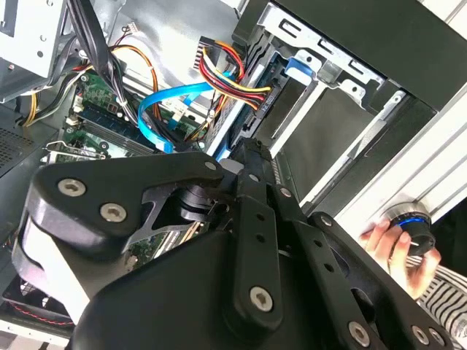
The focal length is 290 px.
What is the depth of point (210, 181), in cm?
10.9
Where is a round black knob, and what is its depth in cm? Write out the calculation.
Position in the image: (412, 232)
Edge pixels: (398, 203), (429, 249)
Apparent size = sqrt((429 - 398)**2 + (249 - 203)**2) = 55 px
Real size ~ 7.5 cm
Distance from the camera = focal length * real size / apparent size = 290 * 7.5 / 55 = 39.5 cm
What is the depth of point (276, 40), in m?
0.19
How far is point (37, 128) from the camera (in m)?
0.35
